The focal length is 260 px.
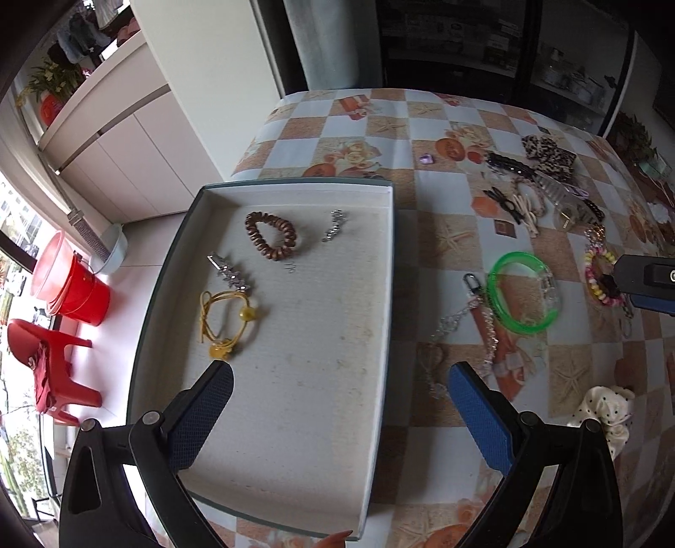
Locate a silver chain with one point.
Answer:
(463, 337)

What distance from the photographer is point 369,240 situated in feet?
0.77

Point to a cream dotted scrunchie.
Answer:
(608, 416)

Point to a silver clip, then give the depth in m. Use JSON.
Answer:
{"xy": [231, 273], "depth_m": 0.224}

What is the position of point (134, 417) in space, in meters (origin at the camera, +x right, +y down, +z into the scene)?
(-0.187, 0.118, 0.158)

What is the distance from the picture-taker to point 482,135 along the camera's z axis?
295 millimetres

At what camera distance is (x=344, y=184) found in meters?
0.23

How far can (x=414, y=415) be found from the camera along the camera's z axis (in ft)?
0.57

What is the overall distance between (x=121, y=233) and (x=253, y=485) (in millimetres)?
1541

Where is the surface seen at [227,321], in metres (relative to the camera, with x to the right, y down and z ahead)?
(-0.100, 0.030, 0.214)

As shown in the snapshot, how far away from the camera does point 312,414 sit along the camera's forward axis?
0.18m

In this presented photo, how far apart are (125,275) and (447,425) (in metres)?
1.52

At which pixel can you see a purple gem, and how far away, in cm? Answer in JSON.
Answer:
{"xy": [426, 159], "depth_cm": 27.7}

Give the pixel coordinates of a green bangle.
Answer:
(522, 293)

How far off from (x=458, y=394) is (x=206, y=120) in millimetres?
703

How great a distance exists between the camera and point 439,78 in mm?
614

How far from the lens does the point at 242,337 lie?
0.21 meters

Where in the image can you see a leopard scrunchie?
(547, 152)

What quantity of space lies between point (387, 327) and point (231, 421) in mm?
146

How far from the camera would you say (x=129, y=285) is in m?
1.00

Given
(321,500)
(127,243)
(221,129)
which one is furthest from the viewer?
(127,243)

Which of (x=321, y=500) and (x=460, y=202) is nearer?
(x=321, y=500)

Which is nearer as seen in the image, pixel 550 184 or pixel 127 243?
pixel 550 184
